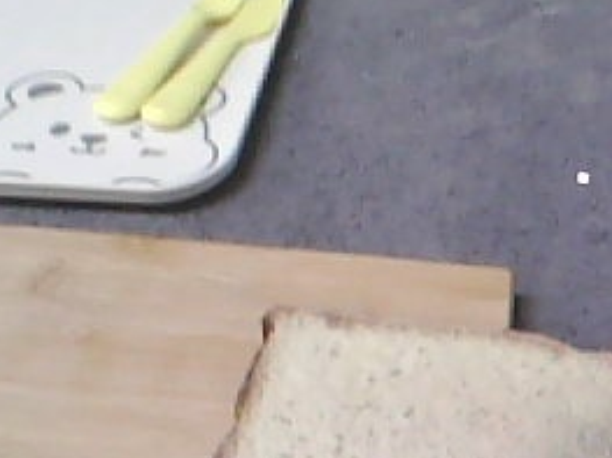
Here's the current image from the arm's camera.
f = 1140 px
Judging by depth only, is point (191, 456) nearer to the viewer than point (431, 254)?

yes

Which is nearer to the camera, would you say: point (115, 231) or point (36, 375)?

point (36, 375)

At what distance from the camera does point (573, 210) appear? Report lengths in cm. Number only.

49.2

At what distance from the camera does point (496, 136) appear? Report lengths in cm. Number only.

54.1

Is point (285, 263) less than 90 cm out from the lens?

yes

